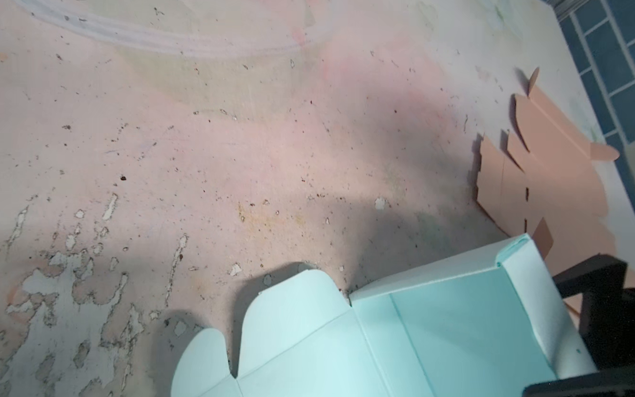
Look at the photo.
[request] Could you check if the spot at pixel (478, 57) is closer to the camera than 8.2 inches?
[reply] No
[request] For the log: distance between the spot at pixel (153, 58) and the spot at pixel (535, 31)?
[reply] The distance is about 25.9 inches.
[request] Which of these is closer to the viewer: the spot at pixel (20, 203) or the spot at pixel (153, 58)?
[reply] Closer: the spot at pixel (20, 203)
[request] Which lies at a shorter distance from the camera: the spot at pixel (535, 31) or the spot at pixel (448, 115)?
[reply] The spot at pixel (448, 115), it seems.
